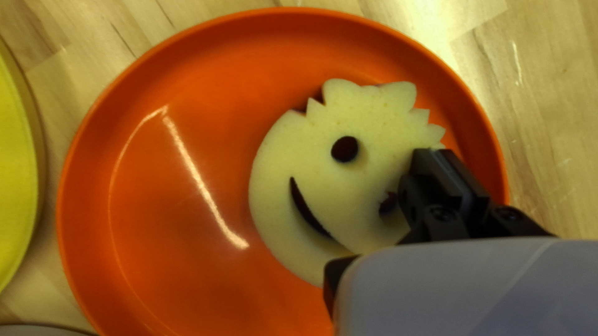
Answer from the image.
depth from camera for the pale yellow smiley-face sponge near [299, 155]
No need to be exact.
160 mm
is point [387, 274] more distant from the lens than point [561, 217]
no
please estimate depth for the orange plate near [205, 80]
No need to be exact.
180 mm
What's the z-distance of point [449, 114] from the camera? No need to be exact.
187 mm
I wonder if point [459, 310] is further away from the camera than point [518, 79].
no
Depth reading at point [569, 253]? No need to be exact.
75 mm
